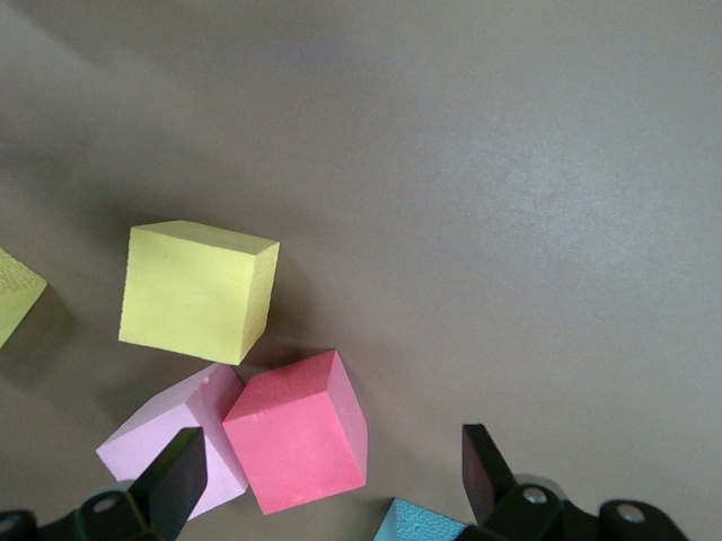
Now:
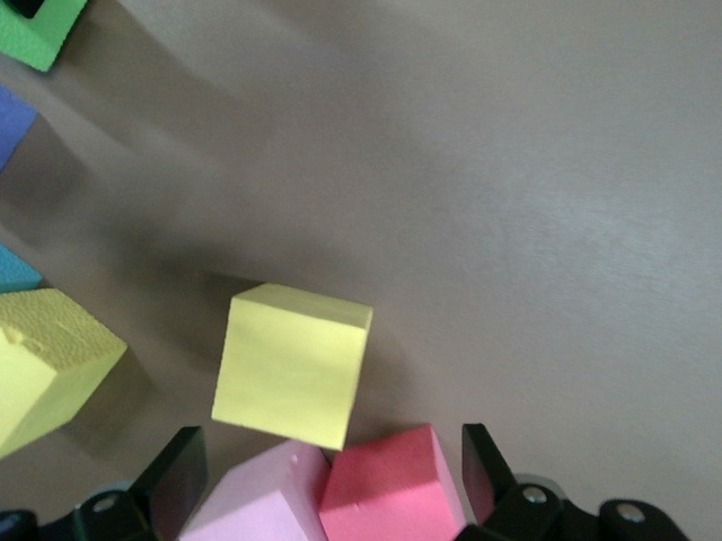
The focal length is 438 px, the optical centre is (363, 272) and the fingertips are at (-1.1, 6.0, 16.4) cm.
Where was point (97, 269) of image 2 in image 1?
[11, 208]
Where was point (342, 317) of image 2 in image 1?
[238, 246]
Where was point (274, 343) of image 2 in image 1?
[172, 270]
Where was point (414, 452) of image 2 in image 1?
[315, 371]
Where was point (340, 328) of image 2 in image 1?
[232, 255]
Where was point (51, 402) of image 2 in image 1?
out of view
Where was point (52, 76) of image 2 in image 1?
out of view
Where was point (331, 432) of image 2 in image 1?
[228, 349]
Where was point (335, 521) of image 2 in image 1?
[236, 428]
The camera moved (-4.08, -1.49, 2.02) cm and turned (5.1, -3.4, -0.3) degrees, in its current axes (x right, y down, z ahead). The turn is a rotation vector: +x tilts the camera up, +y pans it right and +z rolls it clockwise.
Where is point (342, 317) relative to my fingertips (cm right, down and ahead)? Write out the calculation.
Match in image 1: (238, 246)
Lens distortion: small
Without the rotation = (238, 246) rotated by (-5.1, 3.4, 0.3) degrees = (266, 285)
Shift in x = 266 - 342 = -76 px
Pixels from centre = 266 - 363 = -97 px
Depth = (focal length * move right - pixels from centre * move ahead) / shift = (438 * (-4.08) - (-97) * 2.02) / (-76) = (-1787.04 - (-195.94)) / (-76) = -1591.1 / (-76) = 20.9 cm
Right of the camera = (x - centre x) * depth / focal length = (342 - 363) * 20.9 / 438 = -1.0 cm
Down from the camera = (y - centre y) * depth / focal length = (317 - 272) * 20.9 / 438 = 2.1 cm
From the fingertips = (right, down, depth) - fingertips = (-1.0, 2.1, 20.9) - (-1.1, 6.0, 16.4) = (0.1, -3.9, 4.5) cm
Would the fingertips close on that exact spot? no
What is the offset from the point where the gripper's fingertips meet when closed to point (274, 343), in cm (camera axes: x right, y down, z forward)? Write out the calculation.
Match in image 1: (172, 270)
Lens distortion: small
Without the rotation = (172, 270) rotated by (-5.1, 3.4, 0.3) degrees = (202, 308)
Shift in x = 202 - 274 = -72 px
Pixels from centre = 202 - 363 = -161 px
Depth = (focal length * move right - pixels from centre * move ahead) / shift = (438 * (-4.08) - (-161) * 2.02) / (-72) = (-1787.04 - (-325.22)) / (-72) = -1461.82 / (-72) = 20.3 cm
Right of the camera = (x - centre x) * depth / focal length = (274 - 363) * 20.3 / 438 = -4.1 cm
Down from the camera = (y - centre y) * depth / focal length = (343 - 272) * 20.3 / 438 = 3.3 cm
From the fingertips = (right, down, depth) - fingertips = (-4.1, 3.3, 20.3) - (-1.1, 6.0, 16.4) = (-3.0, -2.7, 3.9) cm
Would the fingertips close on that exact spot? no
